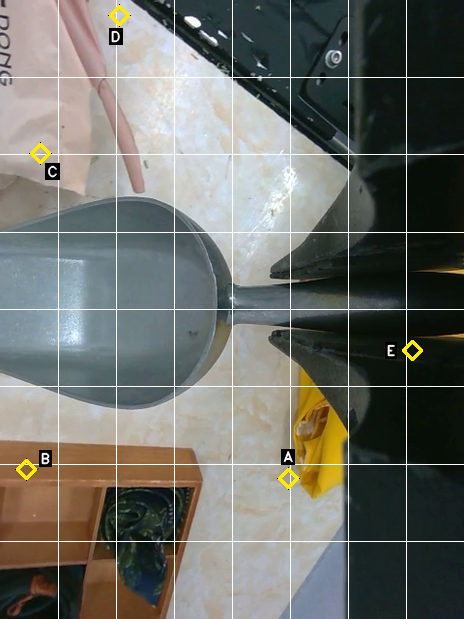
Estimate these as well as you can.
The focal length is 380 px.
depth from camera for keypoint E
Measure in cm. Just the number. 8
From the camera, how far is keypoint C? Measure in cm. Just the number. 21
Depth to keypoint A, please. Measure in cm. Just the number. 45
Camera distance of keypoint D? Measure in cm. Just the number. 27
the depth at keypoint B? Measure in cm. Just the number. 31
